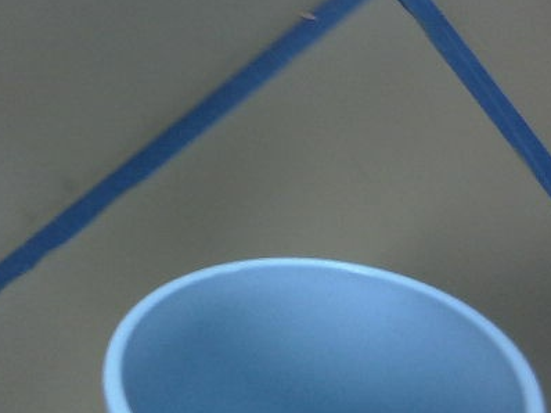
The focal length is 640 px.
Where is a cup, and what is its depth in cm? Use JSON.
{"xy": [295, 398], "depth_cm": 16.4}
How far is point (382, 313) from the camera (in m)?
0.162
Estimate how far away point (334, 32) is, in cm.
24.4
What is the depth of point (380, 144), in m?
0.246
